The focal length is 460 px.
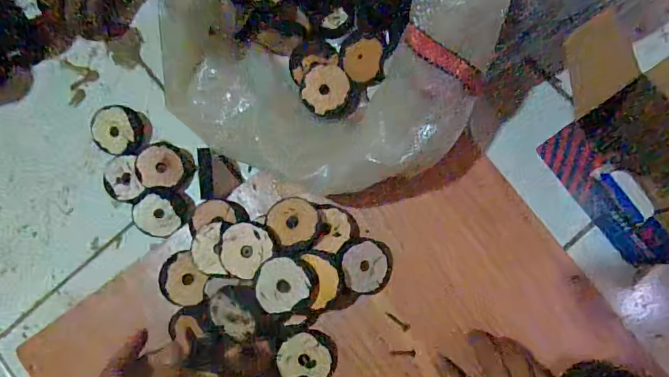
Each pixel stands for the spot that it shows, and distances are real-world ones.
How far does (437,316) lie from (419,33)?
25.6cm

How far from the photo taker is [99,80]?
504mm

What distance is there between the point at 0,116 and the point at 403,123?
0.448 metres

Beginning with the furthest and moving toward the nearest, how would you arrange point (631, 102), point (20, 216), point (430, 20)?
point (20, 216)
point (631, 102)
point (430, 20)

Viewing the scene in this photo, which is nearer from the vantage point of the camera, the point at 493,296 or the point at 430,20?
the point at 430,20

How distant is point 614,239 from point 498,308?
12.5 centimetres

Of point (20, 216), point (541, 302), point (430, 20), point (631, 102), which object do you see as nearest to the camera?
point (430, 20)

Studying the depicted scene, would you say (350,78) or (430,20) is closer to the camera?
(430,20)

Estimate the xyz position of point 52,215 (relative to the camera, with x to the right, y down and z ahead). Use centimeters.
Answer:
(-29.8, 2.9, 48.2)

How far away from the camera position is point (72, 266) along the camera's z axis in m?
0.473

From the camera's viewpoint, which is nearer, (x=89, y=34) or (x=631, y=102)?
(x=631, y=102)

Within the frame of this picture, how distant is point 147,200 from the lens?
1.486 ft

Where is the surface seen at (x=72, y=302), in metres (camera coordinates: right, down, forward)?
(-0.267, 0.116, 0.463)

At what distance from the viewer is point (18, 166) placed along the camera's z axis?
493 mm

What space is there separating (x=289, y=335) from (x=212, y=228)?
0.394 ft

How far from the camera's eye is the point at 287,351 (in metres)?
0.416

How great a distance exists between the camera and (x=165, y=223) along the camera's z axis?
452 mm

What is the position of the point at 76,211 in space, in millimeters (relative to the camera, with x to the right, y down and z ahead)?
(-273, 25, 481)

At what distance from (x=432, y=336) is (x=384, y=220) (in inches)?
4.56

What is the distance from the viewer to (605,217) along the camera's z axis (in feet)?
1.385

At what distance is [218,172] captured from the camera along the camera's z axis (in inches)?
17.86

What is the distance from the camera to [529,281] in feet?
1.381

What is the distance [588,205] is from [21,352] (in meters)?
0.574
